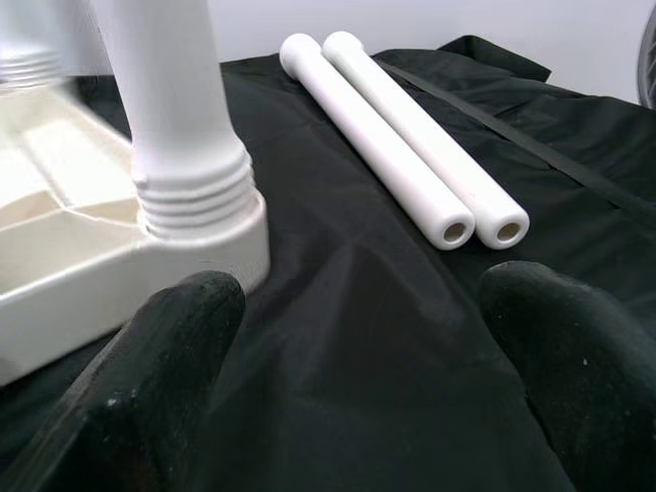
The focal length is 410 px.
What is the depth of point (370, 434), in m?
0.137
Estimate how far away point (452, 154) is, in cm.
25.6
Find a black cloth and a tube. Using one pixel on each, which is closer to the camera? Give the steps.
Black cloth: at (367, 378), depth ≈ 15.4 cm
Tube: at (445, 220), depth ≈ 20.5 cm
Depths: 15.4 < 20.5
Closer to the camera: black cloth
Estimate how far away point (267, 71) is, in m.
0.464
